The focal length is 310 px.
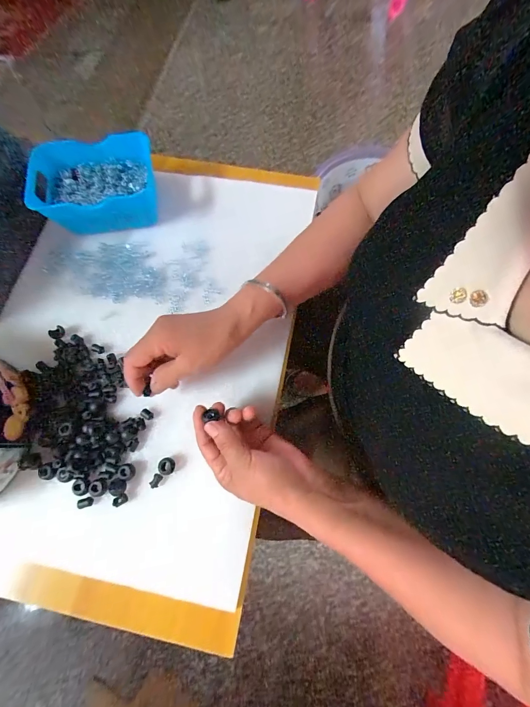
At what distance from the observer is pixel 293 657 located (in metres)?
0.712

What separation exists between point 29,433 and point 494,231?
17.65 inches

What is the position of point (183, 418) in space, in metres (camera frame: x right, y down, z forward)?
(-0.098, 0.077, 0.366)

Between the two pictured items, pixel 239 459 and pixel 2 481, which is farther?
pixel 2 481

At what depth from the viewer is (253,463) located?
0.286 m

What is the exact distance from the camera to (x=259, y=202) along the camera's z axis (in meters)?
0.442

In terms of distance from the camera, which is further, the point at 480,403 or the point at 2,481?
the point at 2,481

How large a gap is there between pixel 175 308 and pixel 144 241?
109mm

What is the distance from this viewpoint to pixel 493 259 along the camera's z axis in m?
0.163

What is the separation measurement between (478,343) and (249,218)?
36.6 cm

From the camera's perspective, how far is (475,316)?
170 millimetres

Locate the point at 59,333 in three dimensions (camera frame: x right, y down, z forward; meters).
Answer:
(-0.255, -0.025, 0.379)

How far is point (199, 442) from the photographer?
30.7 cm

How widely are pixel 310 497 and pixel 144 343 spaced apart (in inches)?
8.39

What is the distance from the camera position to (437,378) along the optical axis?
18.8cm

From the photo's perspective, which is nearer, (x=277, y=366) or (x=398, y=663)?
(x=277, y=366)

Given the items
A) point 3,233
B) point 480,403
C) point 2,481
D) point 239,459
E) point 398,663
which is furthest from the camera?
point 398,663

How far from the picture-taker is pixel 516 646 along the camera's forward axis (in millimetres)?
222

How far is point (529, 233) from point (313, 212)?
1.100 feet

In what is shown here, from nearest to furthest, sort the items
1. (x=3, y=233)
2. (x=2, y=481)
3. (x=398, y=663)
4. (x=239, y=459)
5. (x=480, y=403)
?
1. (x=480, y=403)
2. (x=239, y=459)
3. (x=2, y=481)
4. (x=3, y=233)
5. (x=398, y=663)

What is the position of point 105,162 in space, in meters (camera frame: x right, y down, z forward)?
(-0.216, -0.257, 0.413)

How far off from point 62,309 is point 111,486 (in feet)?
0.758

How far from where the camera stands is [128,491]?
33.5cm
